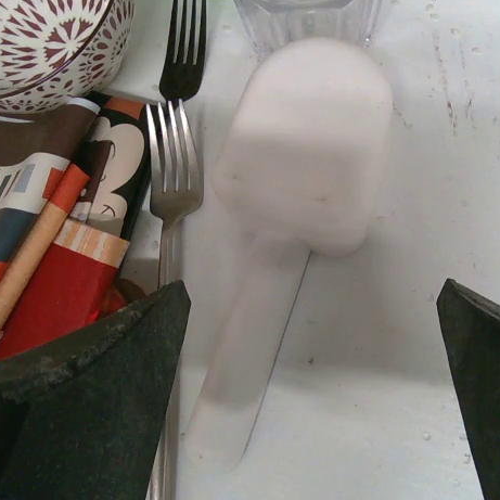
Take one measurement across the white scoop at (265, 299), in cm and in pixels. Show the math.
Real span ≈ 17.7 cm
Edges: (224, 467), (331, 40)
Span in the image = √((331 − 224)² + (467 − 40)²) = 440 px
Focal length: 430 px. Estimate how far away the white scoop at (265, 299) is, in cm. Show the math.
Distance from the camera = focal length × real span ÷ span in the image = 430 × 17.7 ÷ 440 = 17.3 cm
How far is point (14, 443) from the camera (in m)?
0.061
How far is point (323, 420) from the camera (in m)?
0.171
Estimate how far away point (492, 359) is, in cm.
10.2
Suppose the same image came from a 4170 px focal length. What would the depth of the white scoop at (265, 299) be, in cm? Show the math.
Distance from the camera = focal length × real span ÷ span in the image = 4170 × 17.7 ÷ 440 = 167.7 cm
